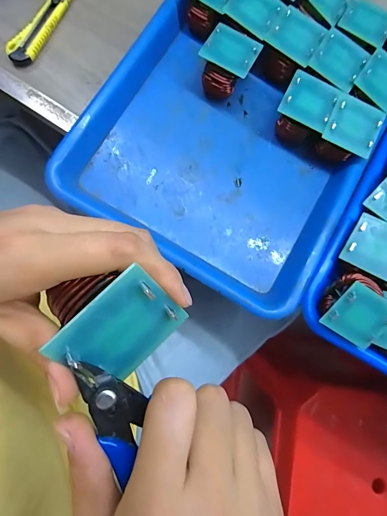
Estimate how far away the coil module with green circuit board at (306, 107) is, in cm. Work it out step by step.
Endpoints: (318, 78), (288, 144)
Physical size ≈ 7.0 cm
Size in pixels = √((318 − 288)² + (144 − 78)²) = 72 px
Focal length ≈ 310 px
Depth = focal length × physical size / size in pixels = 310 × 7.0 / 72 = 30.1 cm
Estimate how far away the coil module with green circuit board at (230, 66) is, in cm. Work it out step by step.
Endpoints: (243, 33), (206, 96)
Physical size ≈ 7.1 cm
Size in pixels = √((243 − 206)² + (96 − 33)²) = 73 px
Depth = focal length × physical size / size in pixels = 310 × 7.1 / 73 = 30.2 cm
